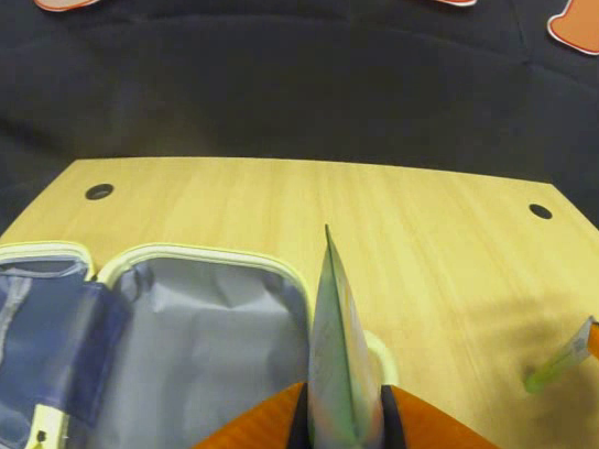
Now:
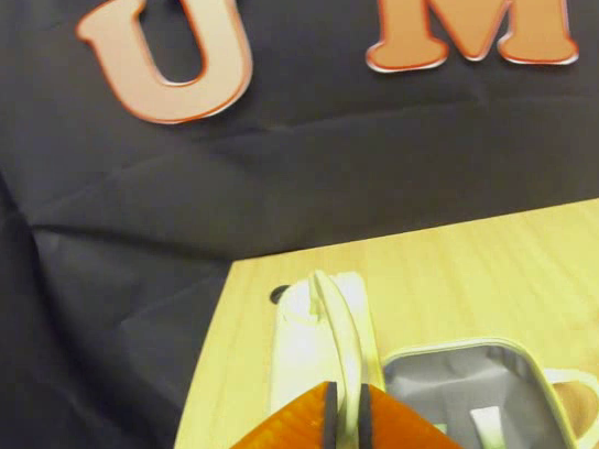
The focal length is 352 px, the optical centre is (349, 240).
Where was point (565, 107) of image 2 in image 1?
[451, 51]
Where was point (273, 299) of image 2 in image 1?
[88, 197]
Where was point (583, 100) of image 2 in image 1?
[473, 50]
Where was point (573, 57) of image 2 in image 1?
[470, 1]
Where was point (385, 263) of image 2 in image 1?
[208, 186]
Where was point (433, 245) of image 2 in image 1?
[266, 177]
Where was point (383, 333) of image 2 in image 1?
[166, 250]
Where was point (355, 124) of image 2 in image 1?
[212, 28]
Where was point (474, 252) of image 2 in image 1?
[307, 190]
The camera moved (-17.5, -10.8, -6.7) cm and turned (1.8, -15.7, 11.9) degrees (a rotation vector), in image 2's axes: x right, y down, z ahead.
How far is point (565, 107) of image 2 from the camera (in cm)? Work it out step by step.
In image 1: (451, 51)
Lens distortion: too large to triangulate
Depth by eye ≈ 52.1 cm
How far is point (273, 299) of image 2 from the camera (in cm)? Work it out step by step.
In image 1: (88, 197)
Lens distortion: too large to triangulate
Depth by eye ≈ 66.8 cm
